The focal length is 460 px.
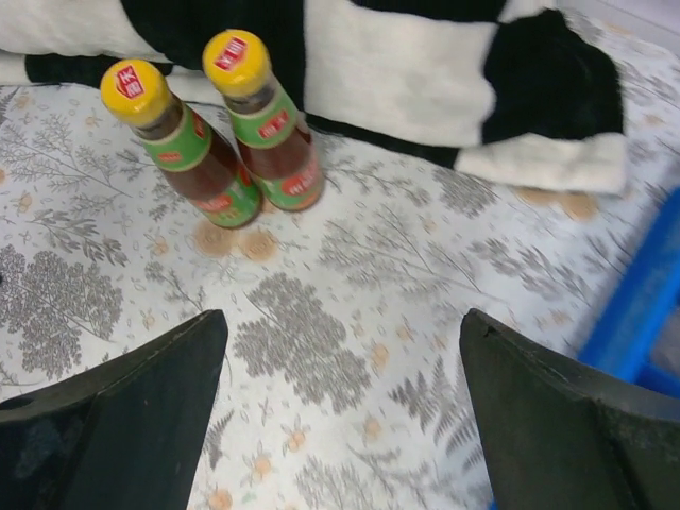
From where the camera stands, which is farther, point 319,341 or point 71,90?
point 71,90

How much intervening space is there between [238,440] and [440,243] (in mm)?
236

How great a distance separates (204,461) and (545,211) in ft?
1.168

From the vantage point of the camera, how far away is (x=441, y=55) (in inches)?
12.38

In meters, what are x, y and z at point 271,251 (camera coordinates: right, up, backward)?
(-0.061, 0.003, -0.407)

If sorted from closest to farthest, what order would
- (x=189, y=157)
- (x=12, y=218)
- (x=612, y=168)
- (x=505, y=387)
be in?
(x=505, y=387)
(x=189, y=157)
(x=612, y=168)
(x=12, y=218)

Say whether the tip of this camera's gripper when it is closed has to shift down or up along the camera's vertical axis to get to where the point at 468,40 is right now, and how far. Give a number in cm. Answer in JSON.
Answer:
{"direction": "up", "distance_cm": 16.8}

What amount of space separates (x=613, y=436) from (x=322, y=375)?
330 millimetres

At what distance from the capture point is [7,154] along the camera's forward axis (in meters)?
0.448

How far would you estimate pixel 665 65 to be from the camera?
41.9 cm

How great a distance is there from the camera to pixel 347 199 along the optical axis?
41.2 centimetres

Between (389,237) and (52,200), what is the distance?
0.319m

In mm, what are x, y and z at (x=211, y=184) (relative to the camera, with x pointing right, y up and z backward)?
(-88, 49, -317)

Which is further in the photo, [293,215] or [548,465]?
[293,215]

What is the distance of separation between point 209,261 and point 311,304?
100 mm

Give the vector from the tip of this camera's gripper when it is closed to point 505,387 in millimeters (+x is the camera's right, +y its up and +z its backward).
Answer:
(38, -11, 42)

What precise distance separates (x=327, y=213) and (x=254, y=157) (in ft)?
0.391

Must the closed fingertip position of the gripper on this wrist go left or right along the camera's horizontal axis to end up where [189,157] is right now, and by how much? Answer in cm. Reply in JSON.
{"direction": "left", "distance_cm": 9.3}

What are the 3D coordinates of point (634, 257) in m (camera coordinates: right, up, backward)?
(0.246, -0.002, -0.379)

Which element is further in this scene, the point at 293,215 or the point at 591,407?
the point at 293,215

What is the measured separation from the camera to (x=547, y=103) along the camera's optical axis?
1.253 ft

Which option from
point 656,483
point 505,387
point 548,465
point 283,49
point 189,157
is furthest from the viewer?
point 283,49

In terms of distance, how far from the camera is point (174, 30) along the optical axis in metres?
0.362

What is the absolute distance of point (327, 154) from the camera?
1.389 feet

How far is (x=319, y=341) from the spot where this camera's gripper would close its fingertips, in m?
0.244

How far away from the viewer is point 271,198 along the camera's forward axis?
0.377 metres

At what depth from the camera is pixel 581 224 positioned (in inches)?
15.42
